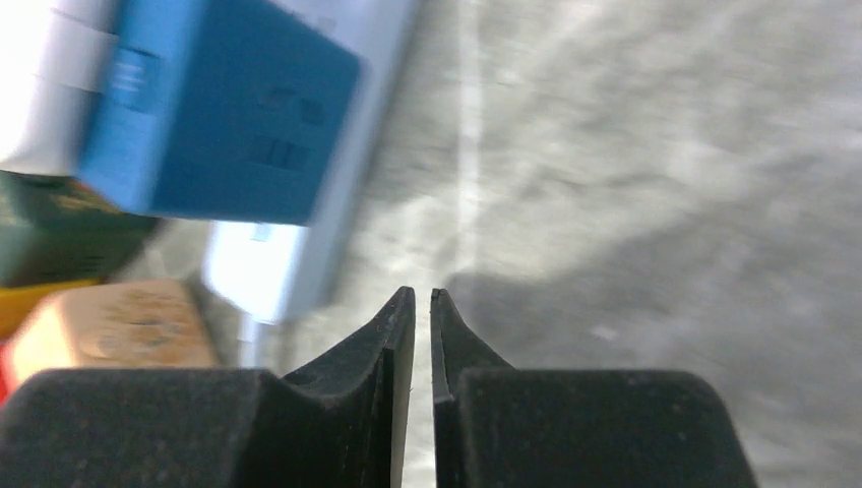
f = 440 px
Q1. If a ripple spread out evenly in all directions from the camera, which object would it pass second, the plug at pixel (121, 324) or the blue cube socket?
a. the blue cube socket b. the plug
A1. b

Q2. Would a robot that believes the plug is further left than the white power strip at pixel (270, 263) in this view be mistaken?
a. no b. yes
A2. a

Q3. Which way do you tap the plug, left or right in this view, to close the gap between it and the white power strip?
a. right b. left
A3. a

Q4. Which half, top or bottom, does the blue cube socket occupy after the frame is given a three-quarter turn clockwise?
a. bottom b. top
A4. a

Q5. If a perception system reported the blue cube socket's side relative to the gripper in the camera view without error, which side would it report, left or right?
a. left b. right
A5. a

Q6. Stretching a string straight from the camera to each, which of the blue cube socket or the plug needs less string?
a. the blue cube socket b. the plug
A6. a

